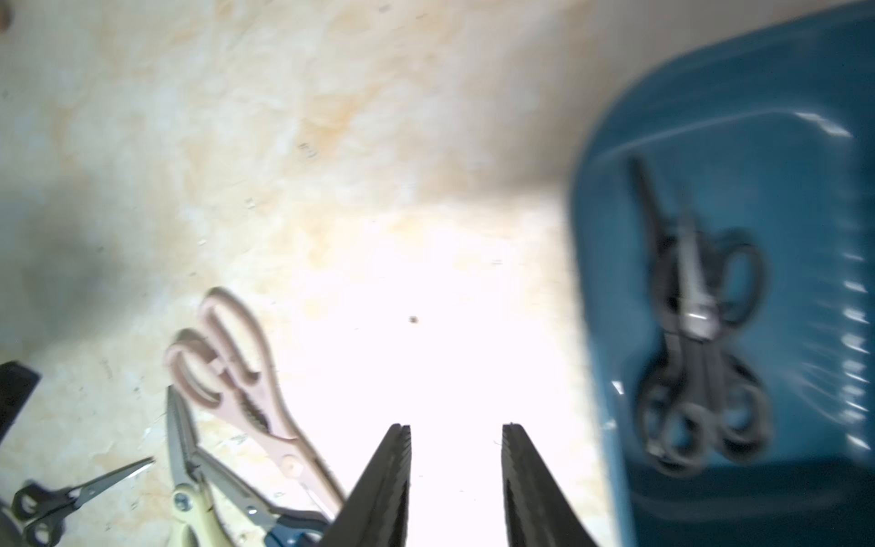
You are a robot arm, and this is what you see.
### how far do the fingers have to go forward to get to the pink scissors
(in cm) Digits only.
9.7

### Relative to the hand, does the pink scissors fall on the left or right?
left

